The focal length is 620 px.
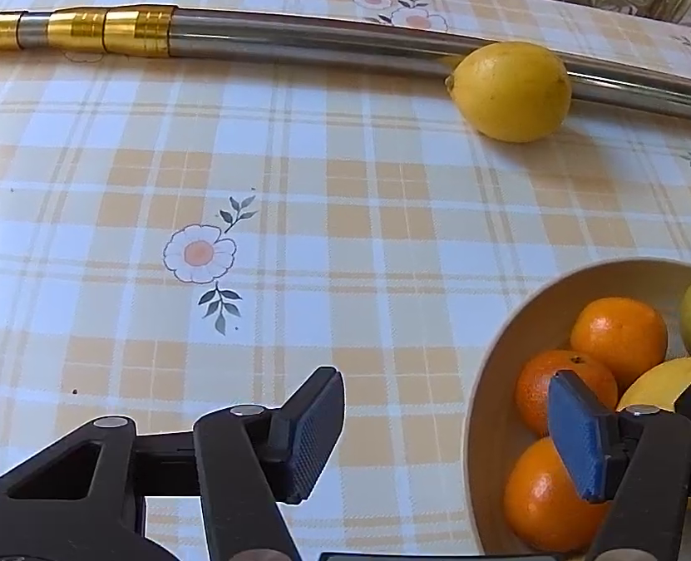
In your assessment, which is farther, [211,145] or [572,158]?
[572,158]

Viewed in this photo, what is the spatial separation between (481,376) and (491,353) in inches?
0.40

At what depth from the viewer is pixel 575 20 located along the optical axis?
1.409ft

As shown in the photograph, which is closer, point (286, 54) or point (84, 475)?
point (84, 475)

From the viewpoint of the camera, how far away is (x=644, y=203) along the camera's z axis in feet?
1.03

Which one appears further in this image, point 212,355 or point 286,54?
point 286,54

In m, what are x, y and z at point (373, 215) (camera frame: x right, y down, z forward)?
(0.013, -0.030, 0.286)

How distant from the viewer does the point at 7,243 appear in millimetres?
252

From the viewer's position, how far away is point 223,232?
10.66 inches

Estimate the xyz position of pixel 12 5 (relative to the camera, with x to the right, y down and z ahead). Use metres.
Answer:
(-0.243, -0.185, 0.363)

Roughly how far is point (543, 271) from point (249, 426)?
0.20 meters

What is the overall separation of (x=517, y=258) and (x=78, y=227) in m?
0.20

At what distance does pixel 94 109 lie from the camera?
1.008ft

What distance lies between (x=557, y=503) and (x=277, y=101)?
0.24 metres

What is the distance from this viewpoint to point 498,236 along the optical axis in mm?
287

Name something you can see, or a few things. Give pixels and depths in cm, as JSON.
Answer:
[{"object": "lemon", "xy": [511, 91], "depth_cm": 28.9}, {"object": "checked-cloth table", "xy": [38, 204], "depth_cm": 26.7}, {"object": "metal pole", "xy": [304, 41], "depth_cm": 32.7}]

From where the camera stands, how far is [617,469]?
9.7 cm

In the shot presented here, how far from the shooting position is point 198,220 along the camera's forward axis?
27.2 centimetres
